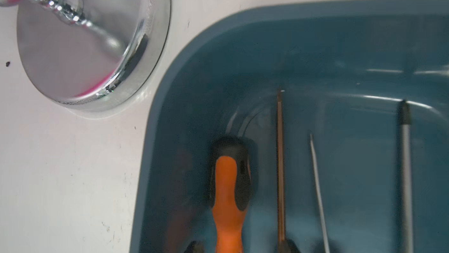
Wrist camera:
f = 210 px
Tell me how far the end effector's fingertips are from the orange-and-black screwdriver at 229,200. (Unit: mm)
Around 30 millimeters, I'd say.
